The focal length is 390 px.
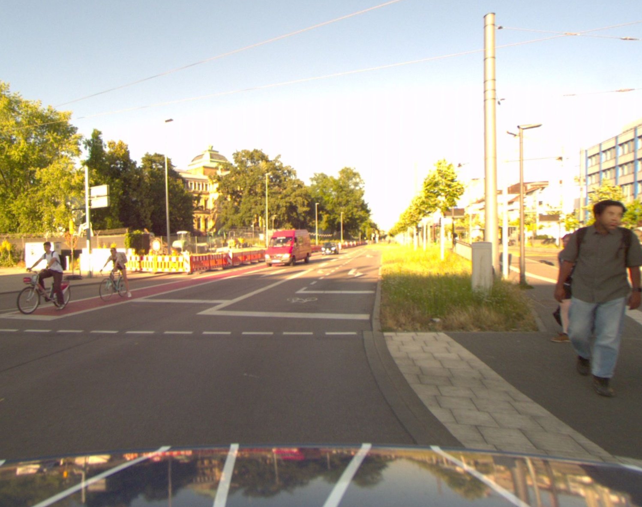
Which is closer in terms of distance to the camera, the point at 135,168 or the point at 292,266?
the point at 292,266

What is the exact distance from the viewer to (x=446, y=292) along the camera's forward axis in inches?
335

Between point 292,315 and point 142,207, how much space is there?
56554mm

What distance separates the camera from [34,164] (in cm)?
3997

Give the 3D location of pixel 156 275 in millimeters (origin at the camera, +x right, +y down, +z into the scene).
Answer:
(-9268, 1279, 20357)

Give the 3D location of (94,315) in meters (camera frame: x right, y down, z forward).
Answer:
(-5.69, 1.56, 8.80)

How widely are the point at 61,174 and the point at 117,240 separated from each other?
19972 millimetres

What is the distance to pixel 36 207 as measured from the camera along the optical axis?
40.2 m

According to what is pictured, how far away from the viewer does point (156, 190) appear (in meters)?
61.7

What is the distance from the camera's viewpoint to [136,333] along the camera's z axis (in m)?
6.96

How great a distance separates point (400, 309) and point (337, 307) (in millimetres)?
1936

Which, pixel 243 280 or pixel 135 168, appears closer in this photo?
pixel 243 280

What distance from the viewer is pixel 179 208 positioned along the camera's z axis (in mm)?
64091

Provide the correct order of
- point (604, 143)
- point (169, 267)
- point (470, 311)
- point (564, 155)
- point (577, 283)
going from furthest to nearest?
point (604, 143)
point (169, 267)
point (564, 155)
point (470, 311)
point (577, 283)

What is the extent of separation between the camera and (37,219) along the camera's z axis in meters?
41.4

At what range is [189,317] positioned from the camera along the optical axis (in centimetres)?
854

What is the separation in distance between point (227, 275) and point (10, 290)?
10.2 m

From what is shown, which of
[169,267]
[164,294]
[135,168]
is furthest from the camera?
[135,168]

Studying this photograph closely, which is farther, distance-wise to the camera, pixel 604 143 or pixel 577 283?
pixel 604 143

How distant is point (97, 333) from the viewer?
22.7 feet

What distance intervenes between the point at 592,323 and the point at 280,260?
22758mm

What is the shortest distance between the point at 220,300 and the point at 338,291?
3764mm

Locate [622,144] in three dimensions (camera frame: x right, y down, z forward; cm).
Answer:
(4654, -1767, 7523)
